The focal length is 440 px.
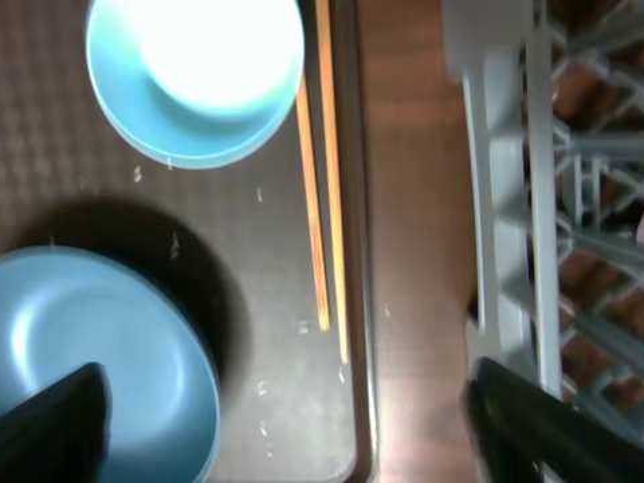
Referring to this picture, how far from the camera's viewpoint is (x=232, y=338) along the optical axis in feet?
1.015

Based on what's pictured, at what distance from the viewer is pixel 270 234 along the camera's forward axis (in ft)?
0.957

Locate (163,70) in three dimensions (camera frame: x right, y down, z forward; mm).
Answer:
(-102, -110, 269)

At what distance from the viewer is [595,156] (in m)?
0.260

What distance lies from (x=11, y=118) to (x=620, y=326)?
429mm

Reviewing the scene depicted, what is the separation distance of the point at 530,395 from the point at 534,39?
0.149m

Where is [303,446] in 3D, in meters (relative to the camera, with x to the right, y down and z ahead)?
(-0.014, 0.153, 0.326)

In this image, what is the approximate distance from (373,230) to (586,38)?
0.155 meters

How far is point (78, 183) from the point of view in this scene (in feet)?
0.952

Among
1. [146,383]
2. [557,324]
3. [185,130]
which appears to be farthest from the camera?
[146,383]

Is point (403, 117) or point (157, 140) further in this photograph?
point (403, 117)

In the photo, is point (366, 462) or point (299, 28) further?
point (366, 462)

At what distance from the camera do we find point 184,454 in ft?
1.032

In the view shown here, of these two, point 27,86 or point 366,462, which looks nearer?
point 27,86

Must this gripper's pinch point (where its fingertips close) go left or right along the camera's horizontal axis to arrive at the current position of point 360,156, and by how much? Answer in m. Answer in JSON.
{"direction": "right", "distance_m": 0.033}

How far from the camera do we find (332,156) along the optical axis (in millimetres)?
274

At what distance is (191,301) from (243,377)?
0.068 meters

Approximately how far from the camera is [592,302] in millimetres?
291

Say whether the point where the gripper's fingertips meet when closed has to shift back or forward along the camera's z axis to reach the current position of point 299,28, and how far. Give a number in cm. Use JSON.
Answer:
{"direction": "forward", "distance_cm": 12.5}

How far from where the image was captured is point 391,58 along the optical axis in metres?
0.269

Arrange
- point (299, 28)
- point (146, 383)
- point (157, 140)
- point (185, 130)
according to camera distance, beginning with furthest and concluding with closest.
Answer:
point (146, 383) > point (185, 130) > point (157, 140) > point (299, 28)

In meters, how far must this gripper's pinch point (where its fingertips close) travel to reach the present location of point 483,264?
0.182

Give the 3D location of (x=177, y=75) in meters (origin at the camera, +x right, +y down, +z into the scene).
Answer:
(-0.093, -0.106, 0.270)

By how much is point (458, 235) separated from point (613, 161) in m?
0.092

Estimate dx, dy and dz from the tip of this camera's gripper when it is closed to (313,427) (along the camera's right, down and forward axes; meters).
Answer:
(0.002, 0.103, 0.227)

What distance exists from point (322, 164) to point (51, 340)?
24.4 cm

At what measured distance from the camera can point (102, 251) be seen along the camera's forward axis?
29.9cm
